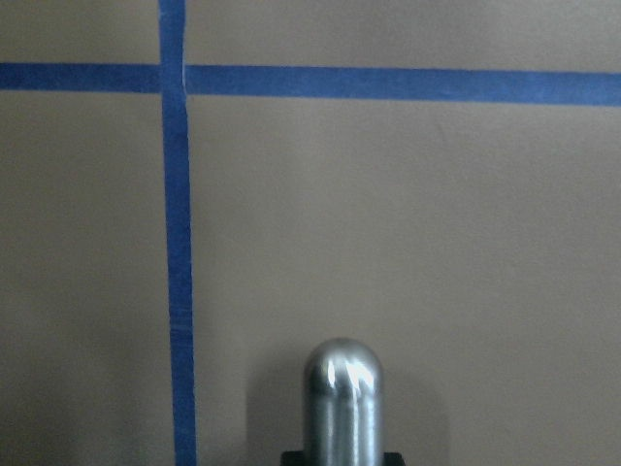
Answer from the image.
- the spot at (85, 219) z distance from camera: 17.6 centimeters
- camera depth of the spot at (602, 293): 15.1 centimeters
- distant one of the spot at (260, 69), the spot at (193, 401): the spot at (193, 401)
- Euclidean the spot at (193, 401)–the spot at (258, 82): 12.8 centimeters
- camera range to the spot at (125, 107): 16.4 centimeters
